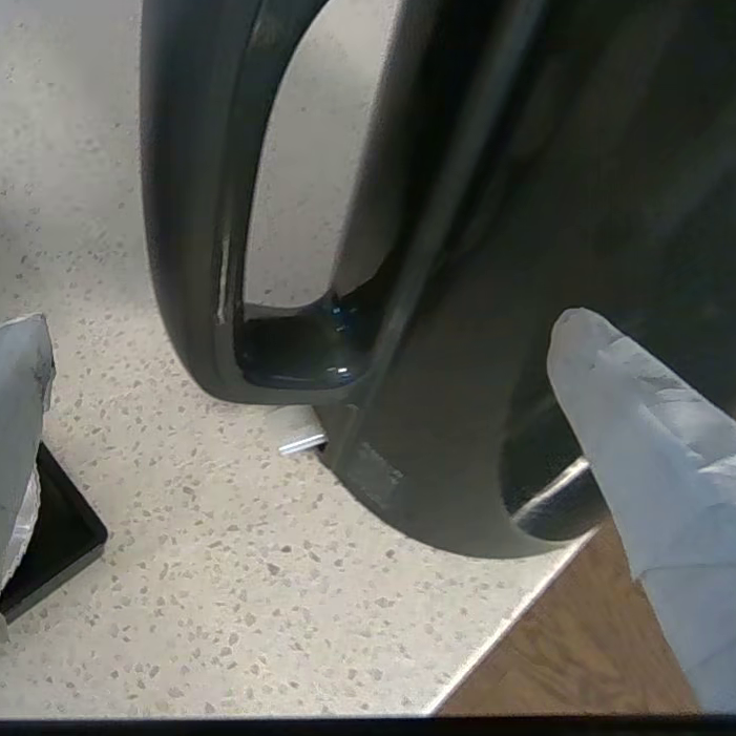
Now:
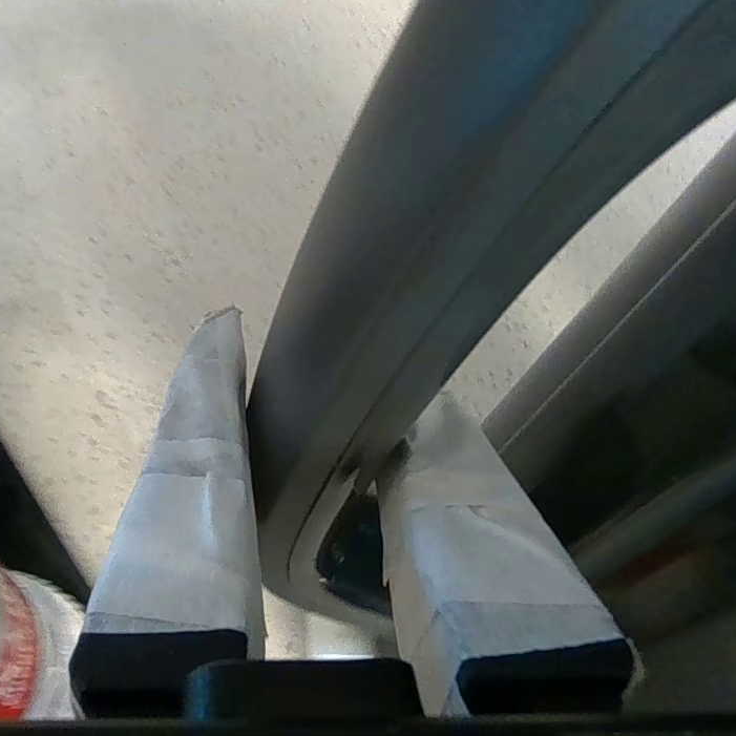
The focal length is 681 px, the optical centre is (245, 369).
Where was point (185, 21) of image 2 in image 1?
out of view
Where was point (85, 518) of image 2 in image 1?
hidden
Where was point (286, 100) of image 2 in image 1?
hidden
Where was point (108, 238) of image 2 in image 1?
[32, 129]
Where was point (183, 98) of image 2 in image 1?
[104, 11]
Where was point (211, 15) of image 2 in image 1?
out of view
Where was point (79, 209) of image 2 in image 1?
[4, 105]
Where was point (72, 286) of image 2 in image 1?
out of view
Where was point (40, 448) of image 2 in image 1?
out of view
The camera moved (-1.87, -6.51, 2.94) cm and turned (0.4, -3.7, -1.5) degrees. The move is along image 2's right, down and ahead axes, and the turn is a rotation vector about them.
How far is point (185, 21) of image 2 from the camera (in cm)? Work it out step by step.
In image 1: out of view, so can't triangulate
Depth ≈ 46.0 cm
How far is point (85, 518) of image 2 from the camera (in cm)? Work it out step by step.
In image 1: hidden, so can't triangulate
Depth ≈ 27.3 cm
